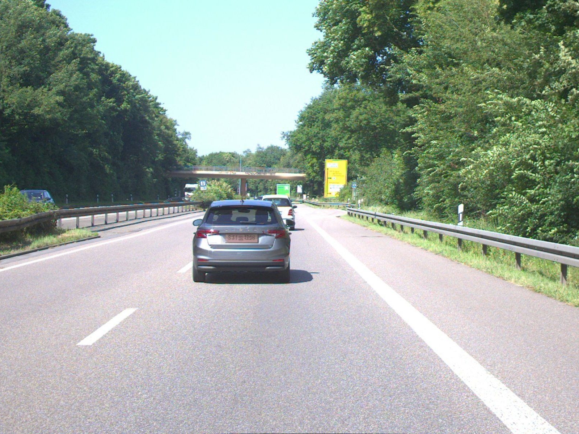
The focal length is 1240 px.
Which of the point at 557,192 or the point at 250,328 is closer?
the point at 250,328

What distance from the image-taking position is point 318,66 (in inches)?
2191

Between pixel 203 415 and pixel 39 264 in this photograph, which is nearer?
pixel 203 415

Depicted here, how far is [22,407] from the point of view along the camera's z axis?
8.94m

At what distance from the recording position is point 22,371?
10658 millimetres

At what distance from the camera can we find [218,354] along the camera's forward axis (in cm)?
1182

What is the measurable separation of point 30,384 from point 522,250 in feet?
62.8

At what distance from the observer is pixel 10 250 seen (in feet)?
98.2

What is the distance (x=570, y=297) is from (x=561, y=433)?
10.7m

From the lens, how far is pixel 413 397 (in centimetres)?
933

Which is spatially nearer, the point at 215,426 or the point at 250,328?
the point at 215,426

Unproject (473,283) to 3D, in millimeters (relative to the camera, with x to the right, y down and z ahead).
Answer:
(3150, 1129, 21255)

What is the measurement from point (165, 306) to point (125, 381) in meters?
6.73

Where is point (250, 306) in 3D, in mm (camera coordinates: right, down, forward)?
(-525, 1209, 16869)

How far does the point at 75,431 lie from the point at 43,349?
4315 mm

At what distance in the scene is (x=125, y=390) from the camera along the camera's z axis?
965 centimetres

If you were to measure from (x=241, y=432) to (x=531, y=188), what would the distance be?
69.5 feet

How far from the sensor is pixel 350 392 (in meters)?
9.59

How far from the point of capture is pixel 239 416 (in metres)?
8.57

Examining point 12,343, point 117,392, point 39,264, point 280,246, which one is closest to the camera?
point 117,392

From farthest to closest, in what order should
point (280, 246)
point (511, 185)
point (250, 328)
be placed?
point (511, 185) > point (280, 246) > point (250, 328)

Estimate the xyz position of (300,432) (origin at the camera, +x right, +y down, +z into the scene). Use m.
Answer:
(0.07, 1.38, 8.01)

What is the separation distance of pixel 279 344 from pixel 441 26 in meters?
31.6
